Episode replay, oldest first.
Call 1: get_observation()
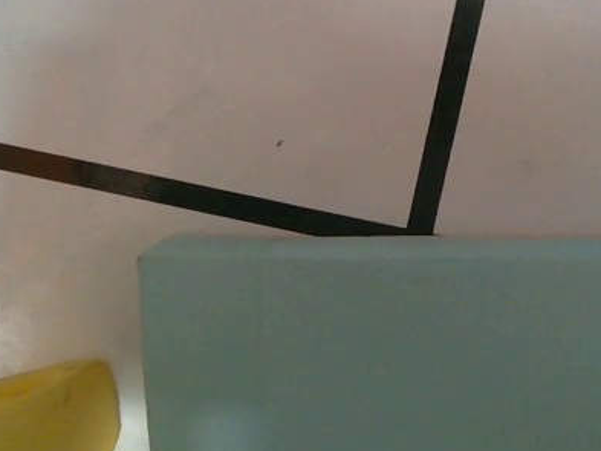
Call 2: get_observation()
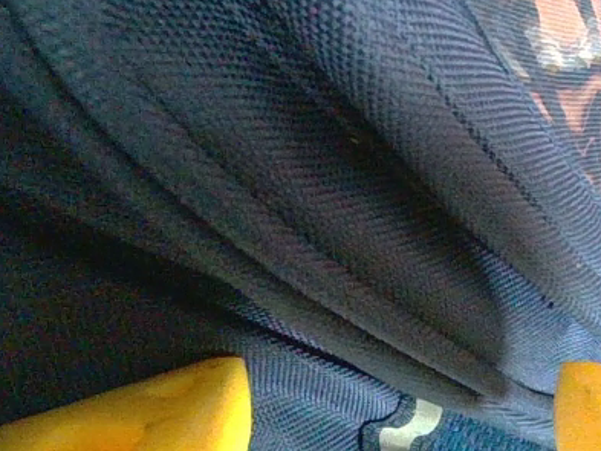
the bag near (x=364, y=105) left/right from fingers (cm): left by 0.5
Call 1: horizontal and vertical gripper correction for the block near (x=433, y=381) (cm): right by 0.4 and up by 1.5
